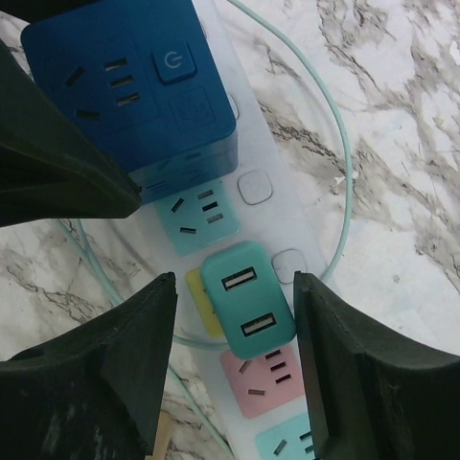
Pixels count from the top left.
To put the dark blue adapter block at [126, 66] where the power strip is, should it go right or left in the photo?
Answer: right
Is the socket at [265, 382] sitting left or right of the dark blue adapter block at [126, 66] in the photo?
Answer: right
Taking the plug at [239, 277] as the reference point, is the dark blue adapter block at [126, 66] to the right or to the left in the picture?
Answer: left
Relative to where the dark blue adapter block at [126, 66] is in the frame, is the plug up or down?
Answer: down
